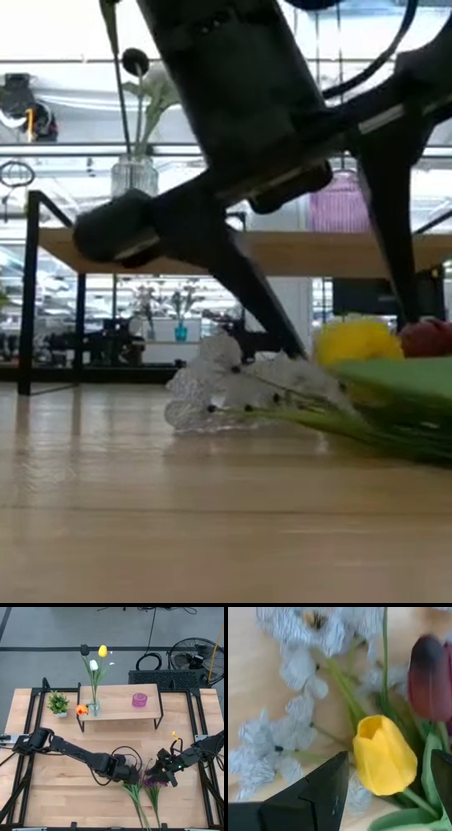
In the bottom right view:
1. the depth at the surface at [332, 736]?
The surface at [332, 736] sits about 5.2 in away.
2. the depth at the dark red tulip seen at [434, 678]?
The dark red tulip seen at [434, 678] sits about 3.7 in away.
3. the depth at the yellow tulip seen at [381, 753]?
The yellow tulip seen at [381, 753] sits about 3.8 in away.
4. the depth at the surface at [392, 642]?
The surface at [392, 642] sits about 5.2 in away.
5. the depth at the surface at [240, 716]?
The surface at [240, 716] sits about 4.7 in away.
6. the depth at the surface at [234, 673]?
The surface at [234, 673] sits about 4.5 in away.
